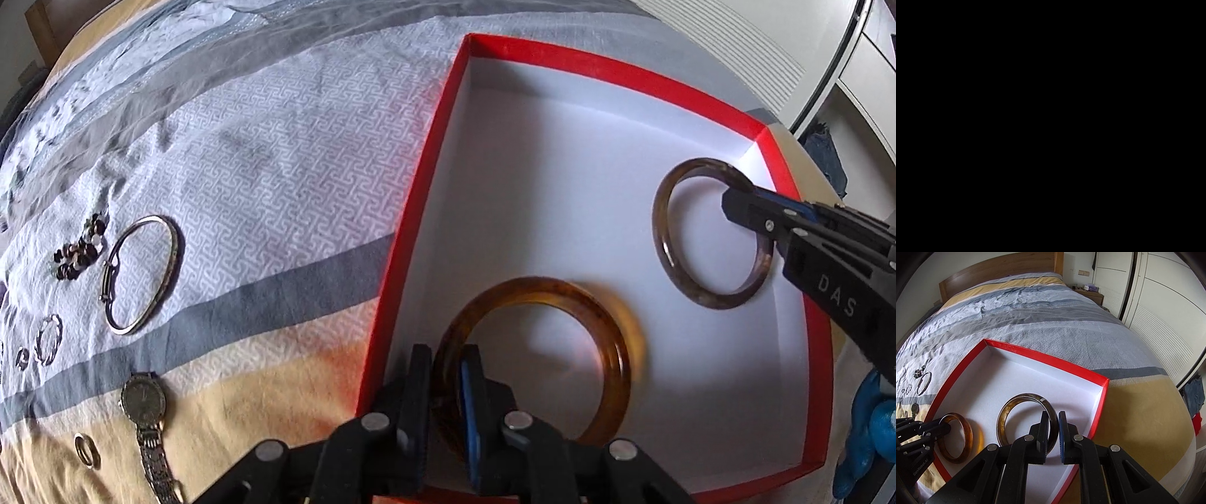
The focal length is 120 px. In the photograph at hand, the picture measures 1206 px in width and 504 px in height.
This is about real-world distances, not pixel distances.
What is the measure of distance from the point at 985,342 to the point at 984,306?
50.0cm

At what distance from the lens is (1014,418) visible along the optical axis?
137mm

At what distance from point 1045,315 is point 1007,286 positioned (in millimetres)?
1031

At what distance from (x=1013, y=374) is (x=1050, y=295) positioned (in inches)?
22.30

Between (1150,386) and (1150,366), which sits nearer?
(1150,386)

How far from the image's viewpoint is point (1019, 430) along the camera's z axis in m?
0.13

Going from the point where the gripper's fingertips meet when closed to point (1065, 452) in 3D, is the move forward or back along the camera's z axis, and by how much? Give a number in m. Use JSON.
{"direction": "back", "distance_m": 0.061}

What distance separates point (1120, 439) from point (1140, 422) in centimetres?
4.2

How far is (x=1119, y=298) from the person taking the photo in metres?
0.90

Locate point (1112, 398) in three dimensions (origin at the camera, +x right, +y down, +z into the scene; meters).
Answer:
(0.081, 0.020, 0.150)

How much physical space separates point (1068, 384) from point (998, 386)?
0.10 m

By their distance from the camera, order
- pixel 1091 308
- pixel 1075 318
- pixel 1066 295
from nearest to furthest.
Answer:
pixel 1075 318 → pixel 1091 308 → pixel 1066 295

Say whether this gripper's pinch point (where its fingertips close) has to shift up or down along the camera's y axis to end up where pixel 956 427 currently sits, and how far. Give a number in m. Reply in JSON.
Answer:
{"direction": "down", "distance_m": 0.025}

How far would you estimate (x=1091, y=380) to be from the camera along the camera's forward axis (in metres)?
0.14

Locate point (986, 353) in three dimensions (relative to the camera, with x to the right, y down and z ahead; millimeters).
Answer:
(-120, -54, 184)

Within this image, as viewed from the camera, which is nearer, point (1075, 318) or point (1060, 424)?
point (1060, 424)

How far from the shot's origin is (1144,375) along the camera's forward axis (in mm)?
184

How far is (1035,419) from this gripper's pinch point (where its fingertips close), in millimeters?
25

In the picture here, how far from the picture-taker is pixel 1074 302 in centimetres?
41.9

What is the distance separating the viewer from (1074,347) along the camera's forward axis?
0.21 m

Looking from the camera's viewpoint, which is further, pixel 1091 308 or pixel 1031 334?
pixel 1091 308

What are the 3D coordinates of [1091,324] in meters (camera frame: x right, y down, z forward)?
(0.100, -0.159, 0.280)

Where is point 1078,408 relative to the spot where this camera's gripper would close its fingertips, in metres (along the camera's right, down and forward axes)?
(0.030, -0.006, 0.015)

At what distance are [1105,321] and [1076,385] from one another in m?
0.27

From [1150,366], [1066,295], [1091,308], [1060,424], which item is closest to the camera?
[1060,424]

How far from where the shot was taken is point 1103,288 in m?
1.08

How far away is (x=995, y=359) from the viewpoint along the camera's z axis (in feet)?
0.62
